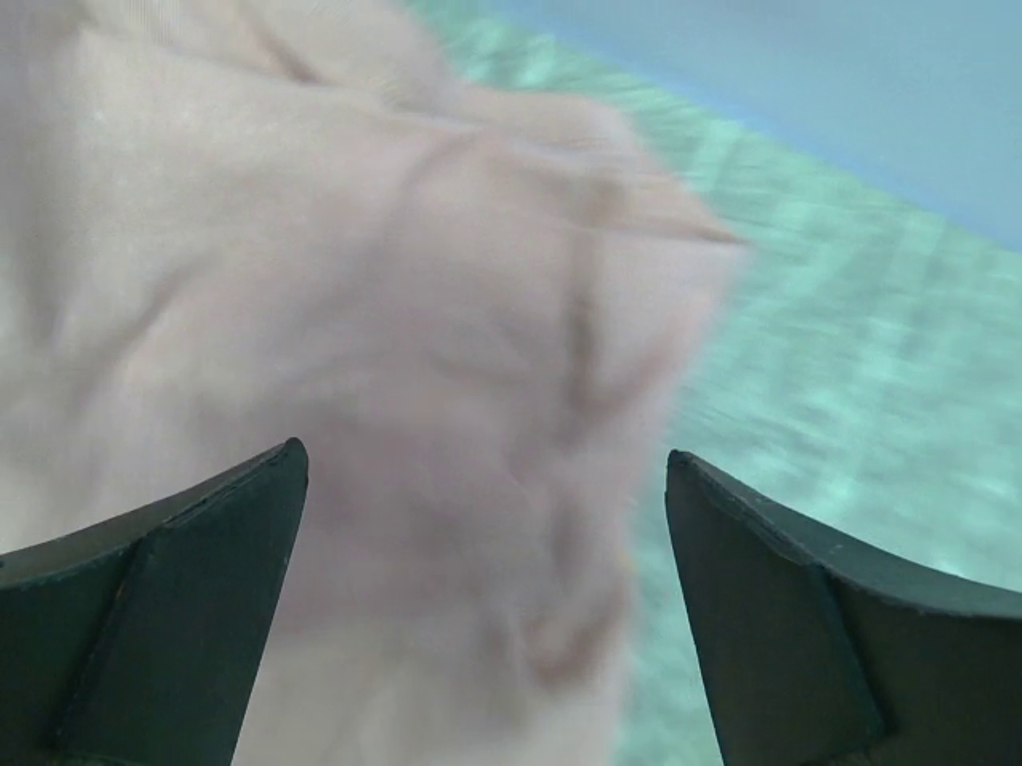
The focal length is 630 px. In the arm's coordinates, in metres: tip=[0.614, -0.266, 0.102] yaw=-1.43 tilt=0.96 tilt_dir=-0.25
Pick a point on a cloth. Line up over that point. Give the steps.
Cloth: at (400, 319)
Spot straight below the gripper: (391, 435)
Offset right in the picture ≈ 0.001 m
Offset up in the picture ≈ 0.038 m
Picture right, in the arm's axes = (cos(yaw), sin(yaw)) = (cos(-1.43), sin(-1.43)) = (0.140, -0.990)
Picture up, in the arm's axes = (-sin(yaw), cos(yaw)) = (0.990, 0.140)
Move = offset right × picture right + offset up × picture up = 0.001 × (0.140, -0.990) + 0.038 × (0.990, 0.140) = (0.038, 0.004) m
Goal = tip + move = (0.614, -0.266) + (0.038, 0.004) = (0.652, -0.262) m
Length of the move = √(0.038² + 0.004²) = 0.038 m
Lined up to begin with (within 0.02 m)? 0.038 ≥ 0.02, so no
